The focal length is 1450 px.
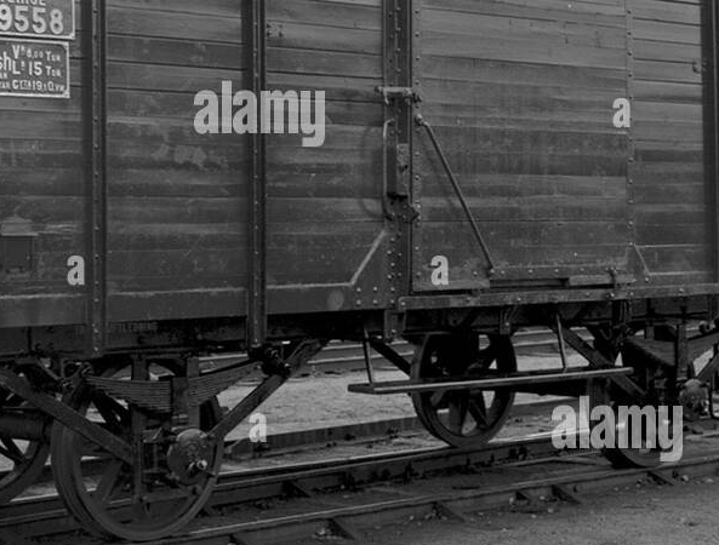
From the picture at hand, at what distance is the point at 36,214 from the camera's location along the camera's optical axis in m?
7.02

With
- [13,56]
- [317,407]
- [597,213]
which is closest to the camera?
[13,56]

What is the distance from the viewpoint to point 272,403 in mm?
14097

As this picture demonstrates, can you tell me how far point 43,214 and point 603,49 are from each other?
4353 millimetres

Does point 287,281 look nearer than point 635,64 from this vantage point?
Yes

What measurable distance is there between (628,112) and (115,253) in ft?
13.6

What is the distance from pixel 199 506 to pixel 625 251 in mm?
3525

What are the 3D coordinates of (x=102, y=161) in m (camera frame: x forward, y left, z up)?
(7.20, 1.29, 0.55)

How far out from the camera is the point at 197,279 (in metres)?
7.65

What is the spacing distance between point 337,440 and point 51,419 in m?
4.38

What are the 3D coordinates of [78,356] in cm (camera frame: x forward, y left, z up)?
(738, 143, -43)

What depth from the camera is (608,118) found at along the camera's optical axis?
978cm

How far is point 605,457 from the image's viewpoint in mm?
11037

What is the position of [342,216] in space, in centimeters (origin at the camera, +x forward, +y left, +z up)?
(832, 10, 32)

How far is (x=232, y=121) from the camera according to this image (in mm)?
7739

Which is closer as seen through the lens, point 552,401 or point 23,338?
point 23,338

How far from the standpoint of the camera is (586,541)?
856 cm

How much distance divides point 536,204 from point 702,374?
2.84m

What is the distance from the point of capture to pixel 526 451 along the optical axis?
11242 mm

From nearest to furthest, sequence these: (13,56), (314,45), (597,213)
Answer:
(13,56)
(314,45)
(597,213)

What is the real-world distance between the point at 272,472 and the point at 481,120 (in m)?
2.97

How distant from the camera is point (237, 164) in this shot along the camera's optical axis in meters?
7.79

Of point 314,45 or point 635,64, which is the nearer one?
point 314,45
